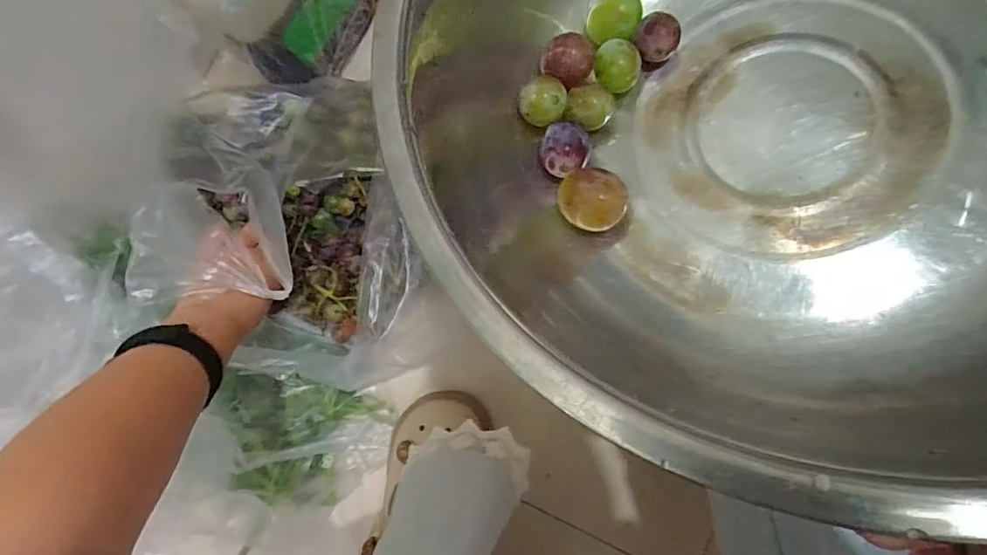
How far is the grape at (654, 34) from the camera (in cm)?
24.6
